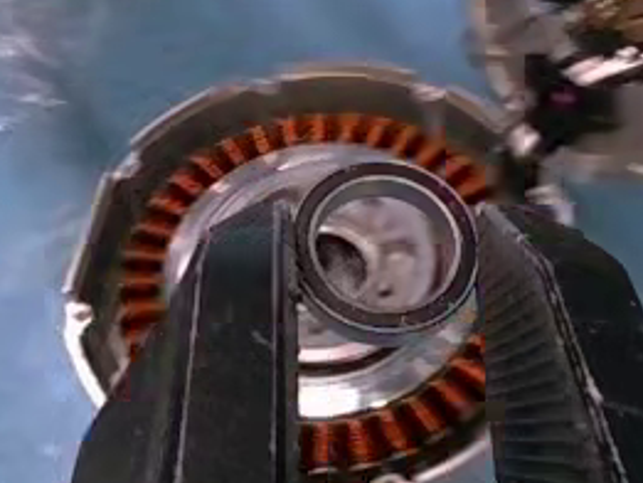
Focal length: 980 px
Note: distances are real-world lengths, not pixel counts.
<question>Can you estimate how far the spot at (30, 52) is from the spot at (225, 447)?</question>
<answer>21.3 centimeters.</answer>
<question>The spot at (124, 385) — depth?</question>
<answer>7.6 centimeters.</answer>
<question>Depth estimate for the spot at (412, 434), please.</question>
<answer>14.1 centimeters.</answer>
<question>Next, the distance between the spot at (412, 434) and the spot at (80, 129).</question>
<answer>13.5 centimeters.</answer>
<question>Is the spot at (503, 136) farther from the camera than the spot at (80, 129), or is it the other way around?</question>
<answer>The spot at (80, 129).</answer>
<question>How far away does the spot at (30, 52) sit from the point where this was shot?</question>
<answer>25.7 centimeters.</answer>
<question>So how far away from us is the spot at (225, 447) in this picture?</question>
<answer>6.7 centimeters.</answer>
